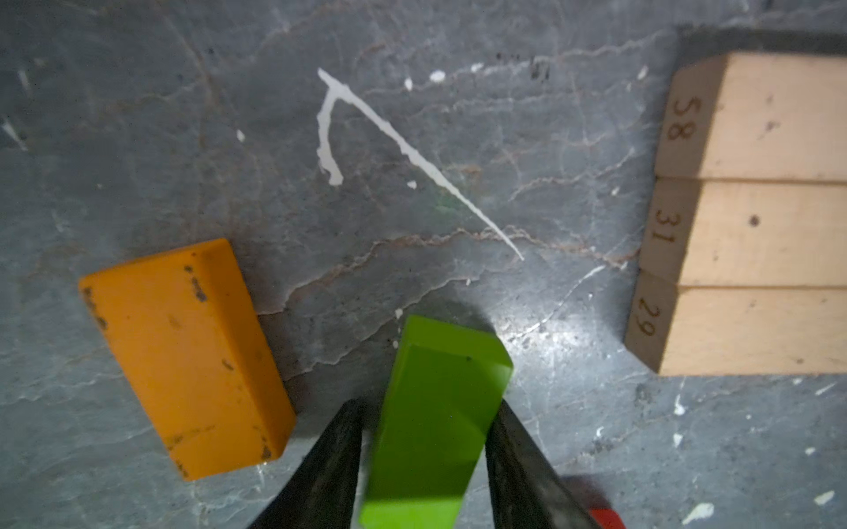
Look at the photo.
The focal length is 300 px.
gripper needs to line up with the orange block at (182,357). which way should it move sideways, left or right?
left

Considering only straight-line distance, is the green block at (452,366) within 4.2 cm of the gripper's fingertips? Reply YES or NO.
YES

